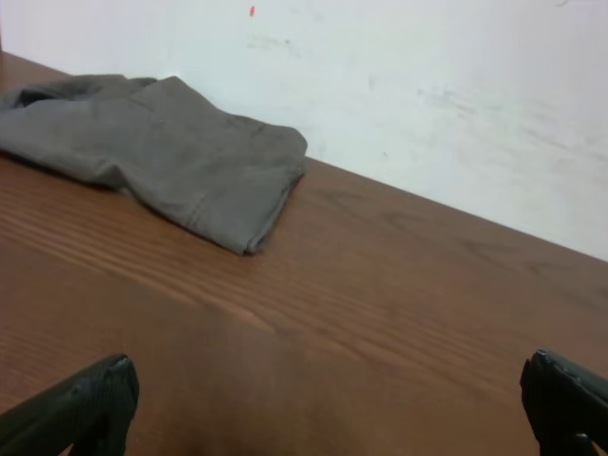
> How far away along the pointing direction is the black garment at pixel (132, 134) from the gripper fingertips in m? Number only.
0.367
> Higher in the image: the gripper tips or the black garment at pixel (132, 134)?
the black garment at pixel (132, 134)
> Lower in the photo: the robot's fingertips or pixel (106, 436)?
pixel (106, 436)
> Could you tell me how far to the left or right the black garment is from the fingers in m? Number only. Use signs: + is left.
+0.214
